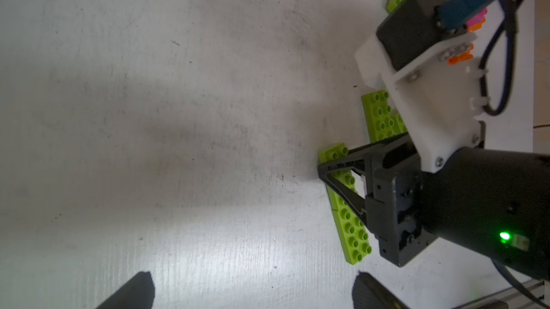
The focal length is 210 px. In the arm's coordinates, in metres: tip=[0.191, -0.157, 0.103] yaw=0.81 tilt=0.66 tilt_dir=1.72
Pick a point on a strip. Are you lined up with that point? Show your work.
Strip: pixel (348, 219)
Going straight down, the gripper lands at: (208, 233)
Error right in the image ≈ 0.149 m
Error up in the image ≈ 0.001 m
Image right, in the arm's axes = (cos(yaw), sin(yaw)) = (cos(0.81), sin(0.81)) = (0.689, 0.724)
Image up, in the arm's axes = (-sin(yaw), cos(yaw)) = (-0.724, 0.689)
Move = error right × image right + error up × image up = 0.149 × (0.689, 0.724) + 0.001 × (-0.724, 0.689) = (0.102, 0.109) m
New position = tip + move = (0.191, -0.157) + (0.102, 0.109) = (0.293, -0.048) m
Length of the move = √(0.102² + 0.109²) = 0.149 m
Lined up (within 0.02 m)? 0.149 ≥ 0.02, so no
